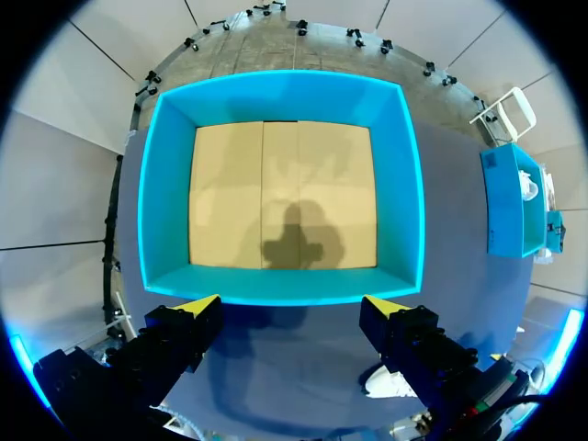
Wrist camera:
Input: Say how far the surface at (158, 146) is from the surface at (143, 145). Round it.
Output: 21 centimetres.
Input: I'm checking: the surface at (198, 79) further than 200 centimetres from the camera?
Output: No.
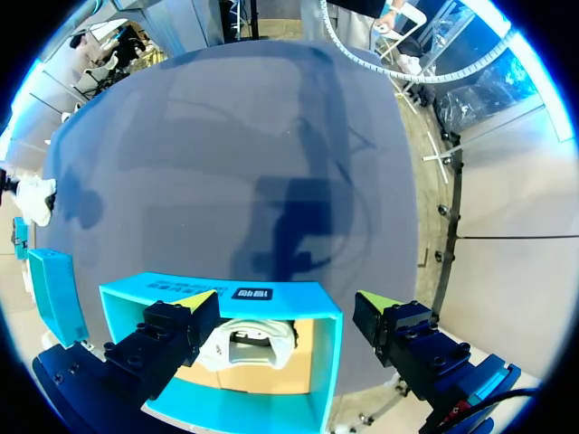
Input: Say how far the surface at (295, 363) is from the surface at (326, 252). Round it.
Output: 25 centimetres.
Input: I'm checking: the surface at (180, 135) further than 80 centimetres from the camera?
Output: No.
